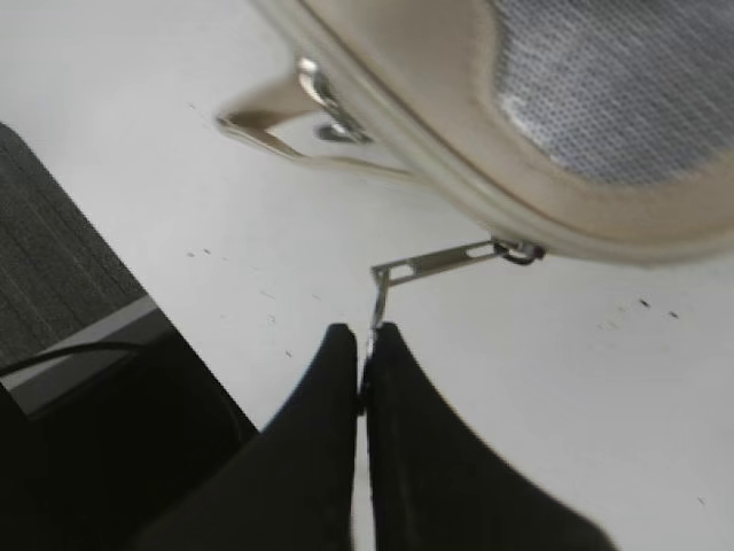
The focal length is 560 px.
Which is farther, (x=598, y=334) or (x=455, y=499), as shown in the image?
(x=598, y=334)

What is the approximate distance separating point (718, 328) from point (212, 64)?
25.5 centimetres

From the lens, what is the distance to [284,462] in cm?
7.2

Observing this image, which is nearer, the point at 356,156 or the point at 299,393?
the point at 299,393

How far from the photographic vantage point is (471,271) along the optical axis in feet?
0.82

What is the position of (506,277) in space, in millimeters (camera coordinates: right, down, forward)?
(60, 10, 246)

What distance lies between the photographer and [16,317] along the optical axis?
123.6cm

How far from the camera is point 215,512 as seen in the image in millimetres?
61

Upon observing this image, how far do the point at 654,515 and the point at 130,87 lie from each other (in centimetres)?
31.3

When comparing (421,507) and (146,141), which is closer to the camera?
(421,507)

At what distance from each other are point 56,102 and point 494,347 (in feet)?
0.85

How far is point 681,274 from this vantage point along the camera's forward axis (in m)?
0.23

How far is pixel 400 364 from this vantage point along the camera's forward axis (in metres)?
0.10

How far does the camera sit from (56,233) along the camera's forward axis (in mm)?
1214

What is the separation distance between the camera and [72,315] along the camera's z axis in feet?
3.96

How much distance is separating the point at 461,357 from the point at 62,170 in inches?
9.06

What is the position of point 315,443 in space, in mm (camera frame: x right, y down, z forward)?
(-7, 26, 76)

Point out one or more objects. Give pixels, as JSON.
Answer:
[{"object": "cream strap", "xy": [276, 115]}, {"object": "zipper track", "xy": [481, 212]}]
